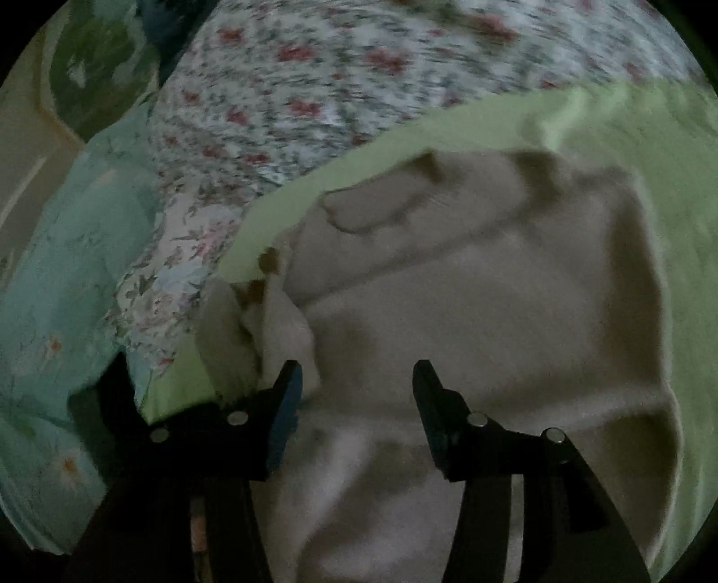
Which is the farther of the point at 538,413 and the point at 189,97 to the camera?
the point at 189,97

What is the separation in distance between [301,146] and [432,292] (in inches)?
13.95

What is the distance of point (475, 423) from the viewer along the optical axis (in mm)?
73

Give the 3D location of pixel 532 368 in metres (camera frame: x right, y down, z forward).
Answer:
(0.108, 0.044, 0.140)

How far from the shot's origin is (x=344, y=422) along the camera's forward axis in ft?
0.661

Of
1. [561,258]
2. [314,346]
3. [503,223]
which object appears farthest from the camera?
[314,346]

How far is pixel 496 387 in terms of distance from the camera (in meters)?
0.149

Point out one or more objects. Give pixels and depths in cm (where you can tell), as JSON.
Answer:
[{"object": "mint floral cover", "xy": [59, 292]}, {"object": "sweater", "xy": [494, 292], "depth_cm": 17.5}, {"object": "green cloth", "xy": [651, 135]}]

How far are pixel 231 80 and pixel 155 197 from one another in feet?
1.290

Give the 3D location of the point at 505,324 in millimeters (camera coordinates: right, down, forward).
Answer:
(98, 18, 163)

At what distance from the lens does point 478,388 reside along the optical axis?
15.7 cm

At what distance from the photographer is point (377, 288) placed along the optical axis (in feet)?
0.775

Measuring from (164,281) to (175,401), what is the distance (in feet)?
0.823

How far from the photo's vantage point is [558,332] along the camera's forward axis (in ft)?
0.454

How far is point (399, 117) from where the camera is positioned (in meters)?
0.320

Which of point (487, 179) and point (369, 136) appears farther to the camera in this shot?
point (369, 136)

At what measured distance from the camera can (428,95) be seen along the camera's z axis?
28.0 cm

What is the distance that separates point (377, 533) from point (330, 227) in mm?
308
